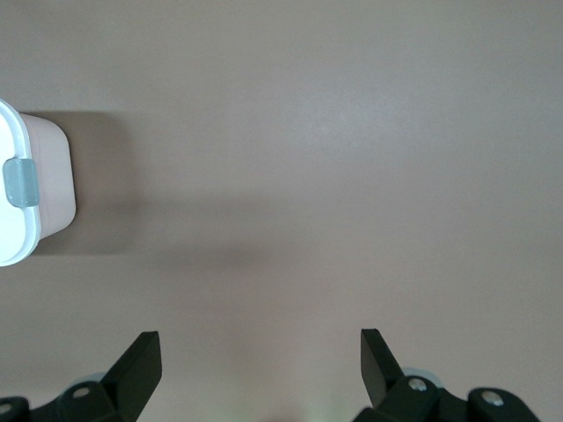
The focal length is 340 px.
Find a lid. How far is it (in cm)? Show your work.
Pixel: (20, 226)
Edge pixels: (20, 116), (20, 260)
Apparent size = 260 - 116 = 144 px
Real size ≈ 20.2 cm
Depth = focal length * real size / apparent size = 340 * 20.2 / 144 = 47.7 cm
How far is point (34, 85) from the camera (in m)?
0.579
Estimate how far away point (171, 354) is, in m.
0.665
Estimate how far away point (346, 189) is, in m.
0.600
